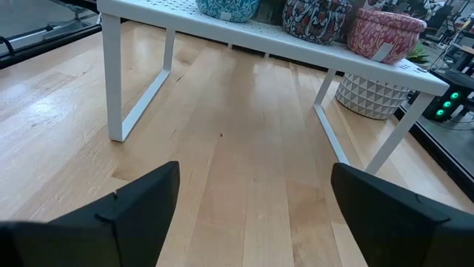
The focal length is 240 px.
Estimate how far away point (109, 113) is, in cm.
25.8
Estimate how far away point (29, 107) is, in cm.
29.5
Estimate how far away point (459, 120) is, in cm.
323.9
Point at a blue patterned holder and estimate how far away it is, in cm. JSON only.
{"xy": [232, 13], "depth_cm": 21.1}
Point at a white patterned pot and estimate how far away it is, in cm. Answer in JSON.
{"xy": [372, 97], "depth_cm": 47.9}
